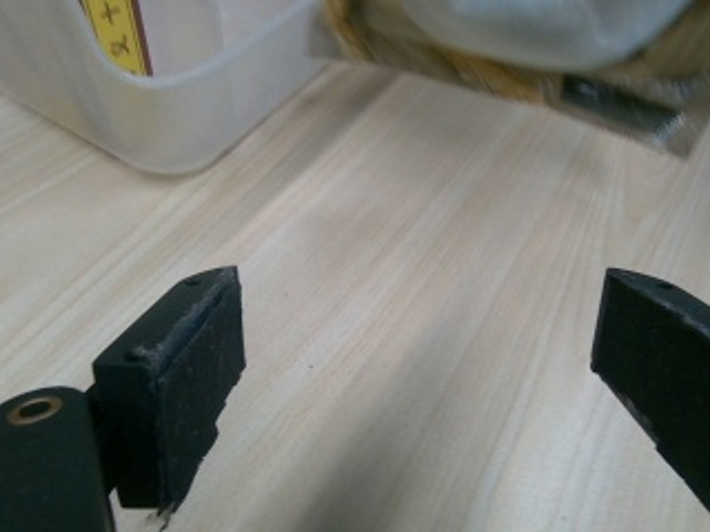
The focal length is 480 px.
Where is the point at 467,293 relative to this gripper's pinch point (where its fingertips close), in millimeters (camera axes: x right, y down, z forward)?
(27, 3, 65)

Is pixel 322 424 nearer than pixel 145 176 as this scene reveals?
Yes

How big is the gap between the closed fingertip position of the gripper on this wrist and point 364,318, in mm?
57

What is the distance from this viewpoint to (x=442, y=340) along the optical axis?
16.6 cm

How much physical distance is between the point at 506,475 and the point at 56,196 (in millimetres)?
182

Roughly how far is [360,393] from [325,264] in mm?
50

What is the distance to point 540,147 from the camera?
23.0 centimetres

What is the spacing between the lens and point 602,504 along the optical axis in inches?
5.57

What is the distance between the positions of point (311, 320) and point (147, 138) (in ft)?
0.268

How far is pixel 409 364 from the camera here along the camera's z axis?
160 millimetres

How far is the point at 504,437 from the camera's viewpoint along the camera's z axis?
0.491ft

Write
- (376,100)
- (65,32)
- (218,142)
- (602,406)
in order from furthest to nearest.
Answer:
(376,100) → (218,142) → (602,406) → (65,32)

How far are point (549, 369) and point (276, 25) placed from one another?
0.155m

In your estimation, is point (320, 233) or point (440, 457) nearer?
point (440, 457)

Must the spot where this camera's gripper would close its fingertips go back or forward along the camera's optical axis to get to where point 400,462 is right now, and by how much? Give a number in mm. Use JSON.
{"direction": "forward", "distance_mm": 29}

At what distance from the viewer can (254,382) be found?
15.1cm

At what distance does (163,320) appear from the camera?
0.244 feet

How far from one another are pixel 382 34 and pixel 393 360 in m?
0.119

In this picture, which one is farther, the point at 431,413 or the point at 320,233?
the point at 320,233

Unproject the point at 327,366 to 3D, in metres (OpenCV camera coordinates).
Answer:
(-0.009, 0.033, 0.156)

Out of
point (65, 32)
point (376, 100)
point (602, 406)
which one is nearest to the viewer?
point (65, 32)

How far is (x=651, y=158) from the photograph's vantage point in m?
0.237

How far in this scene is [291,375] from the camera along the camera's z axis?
0.153 m

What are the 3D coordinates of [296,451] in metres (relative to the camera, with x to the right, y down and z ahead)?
(-0.017, 0.054, 0.141)

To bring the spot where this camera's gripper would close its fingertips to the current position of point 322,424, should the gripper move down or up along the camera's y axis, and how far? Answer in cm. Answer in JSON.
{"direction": "down", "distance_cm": 4.0}

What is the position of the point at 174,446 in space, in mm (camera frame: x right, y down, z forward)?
(-25, 25, 68)

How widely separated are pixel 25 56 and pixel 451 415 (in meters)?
0.179
